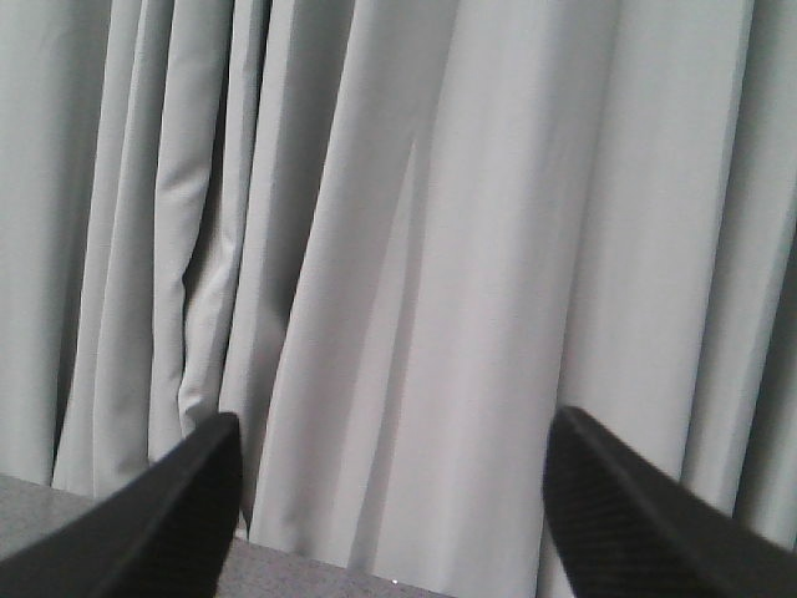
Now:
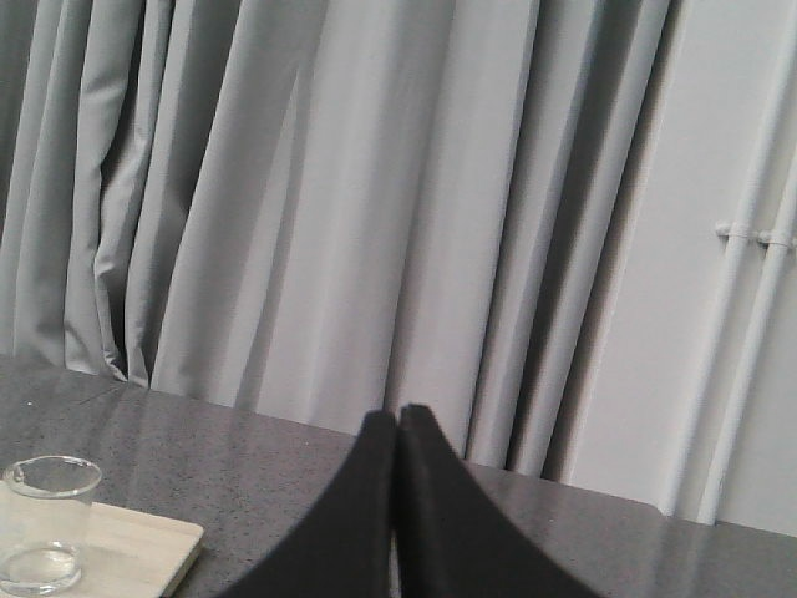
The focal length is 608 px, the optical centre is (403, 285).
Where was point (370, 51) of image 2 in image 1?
[508, 114]
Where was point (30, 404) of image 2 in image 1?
out of view
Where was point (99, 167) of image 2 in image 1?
[180, 281]
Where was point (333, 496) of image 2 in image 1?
on the gripper
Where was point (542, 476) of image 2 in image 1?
out of view
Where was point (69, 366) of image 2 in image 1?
hidden
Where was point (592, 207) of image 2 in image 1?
out of view
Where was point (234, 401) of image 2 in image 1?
[349, 557]
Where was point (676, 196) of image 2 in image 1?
out of view
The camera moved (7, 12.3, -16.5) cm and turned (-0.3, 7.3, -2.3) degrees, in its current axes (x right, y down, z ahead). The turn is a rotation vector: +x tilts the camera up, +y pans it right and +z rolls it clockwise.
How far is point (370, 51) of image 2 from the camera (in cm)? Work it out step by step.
Match in image 1: (508, 114)
Lens distortion: small
With the camera's turn undone = (508, 114) rotated by (0.3, -7.3, 2.3) degrees = (436, 116)
Parallax in x = 436 - 370 = 66 px
Pixels from centre = 436 - 403 = 33 px
Depth = (focal length * move right - pixels from centre * move ahead) / parallax = (608 * 7 - 33 * (-16.5)) / 66 = (4256 - (-544.5)) / 66 = 4800.5 / 66 = 72.7 cm
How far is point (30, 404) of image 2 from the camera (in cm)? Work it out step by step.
Match in image 1: out of view, so can't triangulate
Estimated depth ~ 63.7 cm
